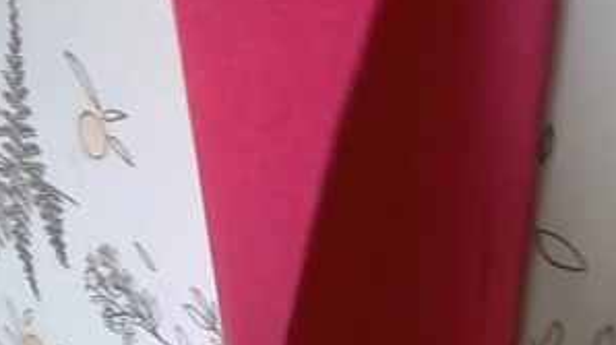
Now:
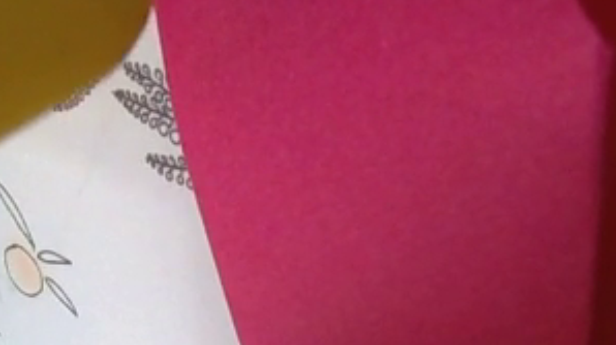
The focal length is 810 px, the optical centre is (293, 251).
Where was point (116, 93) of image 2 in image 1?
out of view
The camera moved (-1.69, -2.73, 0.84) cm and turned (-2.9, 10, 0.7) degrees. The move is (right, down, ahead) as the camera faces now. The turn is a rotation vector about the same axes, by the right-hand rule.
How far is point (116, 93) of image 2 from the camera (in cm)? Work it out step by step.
In image 1: out of view, so can't triangulate
Estimated depth ≈ 8.9 cm
